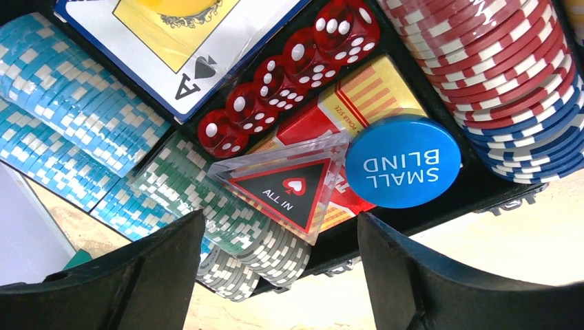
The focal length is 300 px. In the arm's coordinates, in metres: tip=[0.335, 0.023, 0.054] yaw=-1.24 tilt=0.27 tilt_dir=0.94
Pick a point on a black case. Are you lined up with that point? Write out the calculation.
Black case: pixel (479, 190)
Spot straight below the gripper: (282, 208)
Gap right in the image ≈ 0.090 m
Gap up in the image ≈ 0.022 m
Image right, in the arm's axes = (cos(yaw), sin(yaw)) = (cos(-1.24), sin(-1.24)) = (0.325, -0.946)
Image up, in the arm's axes = (-sin(yaw), cos(yaw)) = (0.946, 0.325)
Move = gap right · image right + gap up · image up = 0.090 · (0.325, -0.946) + 0.022 · (0.946, 0.325) = (0.050, -0.078) m
Goal = tip + move = (0.335, 0.023) + (0.050, -0.078) = (0.385, -0.055) m
Length of the move = √(0.050² + (-0.078)²) = 0.093 m
Lined up (within 0.02 m)? 0.093 ≥ 0.02, so no
